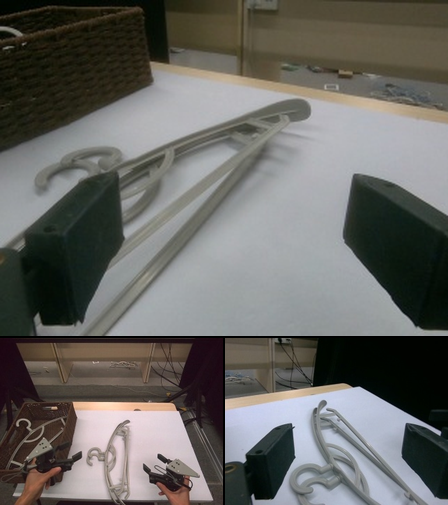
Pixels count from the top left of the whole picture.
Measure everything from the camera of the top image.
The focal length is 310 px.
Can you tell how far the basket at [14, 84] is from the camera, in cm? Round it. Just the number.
35
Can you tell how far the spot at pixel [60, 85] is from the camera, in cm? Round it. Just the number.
40
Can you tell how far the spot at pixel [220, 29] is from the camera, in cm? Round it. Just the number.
163
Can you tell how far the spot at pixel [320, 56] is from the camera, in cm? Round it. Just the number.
150
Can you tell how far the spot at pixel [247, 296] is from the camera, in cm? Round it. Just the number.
20
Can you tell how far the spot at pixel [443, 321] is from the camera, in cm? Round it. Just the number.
8
